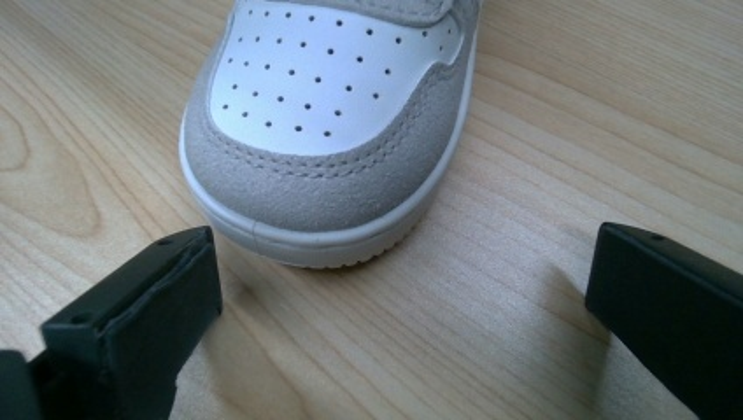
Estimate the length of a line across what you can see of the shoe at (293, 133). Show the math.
Actual span ≈ 7.1 cm
Edges: (181, 133), (459, 133)
Span in pixels = 459 - 181 = 278 px
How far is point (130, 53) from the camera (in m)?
0.14
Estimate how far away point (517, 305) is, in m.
0.10
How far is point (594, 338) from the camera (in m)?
0.10
